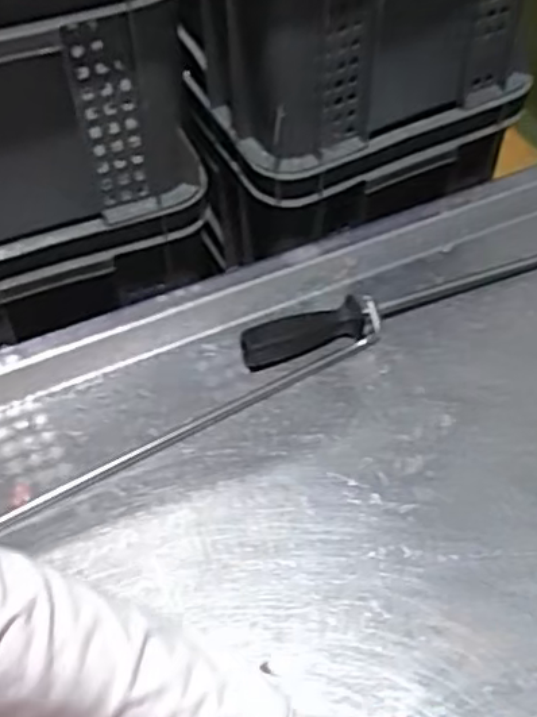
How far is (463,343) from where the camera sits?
0.809 meters

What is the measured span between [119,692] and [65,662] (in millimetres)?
32

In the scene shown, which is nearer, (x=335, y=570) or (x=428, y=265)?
(x=335, y=570)

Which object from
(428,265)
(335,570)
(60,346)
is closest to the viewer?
(335,570)

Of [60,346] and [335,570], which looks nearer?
[335,570]

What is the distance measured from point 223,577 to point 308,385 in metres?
0.205

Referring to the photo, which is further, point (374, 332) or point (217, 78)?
point (217, 78)

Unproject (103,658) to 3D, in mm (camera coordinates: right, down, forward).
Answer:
(-82, 149, 401)

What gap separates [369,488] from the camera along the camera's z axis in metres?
0.714

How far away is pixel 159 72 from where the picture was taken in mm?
736

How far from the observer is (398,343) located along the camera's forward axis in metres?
0.808

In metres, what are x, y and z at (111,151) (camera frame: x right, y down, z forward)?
(-0.149, -0.195, 0.788)

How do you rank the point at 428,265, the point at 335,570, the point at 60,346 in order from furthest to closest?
the point at 428,265 → the point at 60,346 → the point at 335,570

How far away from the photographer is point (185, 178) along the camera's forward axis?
86.0 centimetres

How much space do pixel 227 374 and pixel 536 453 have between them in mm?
294

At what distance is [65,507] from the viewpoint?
69.9cm

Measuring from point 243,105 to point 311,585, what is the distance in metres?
0.511

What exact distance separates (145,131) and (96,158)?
5.3 centimetres

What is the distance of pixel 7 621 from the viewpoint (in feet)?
1.250

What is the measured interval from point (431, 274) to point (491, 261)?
6.6cm

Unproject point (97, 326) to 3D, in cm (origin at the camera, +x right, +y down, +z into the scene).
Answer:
(-16.4, -3.1, 79.0)

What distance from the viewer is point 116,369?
0.788 m

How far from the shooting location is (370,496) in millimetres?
710
